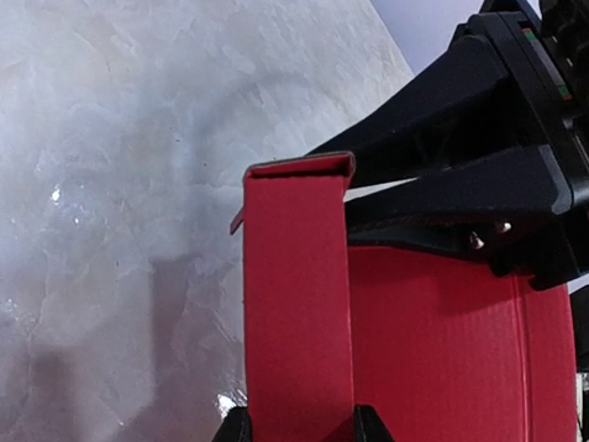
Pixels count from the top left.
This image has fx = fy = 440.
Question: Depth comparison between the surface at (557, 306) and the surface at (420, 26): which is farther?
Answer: The farther one is the surface at (420, 26).

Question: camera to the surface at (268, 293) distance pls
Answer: Its depth is about 9.4 centimetres.

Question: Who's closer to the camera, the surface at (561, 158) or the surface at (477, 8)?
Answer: Closer: the surface at (561, 158)

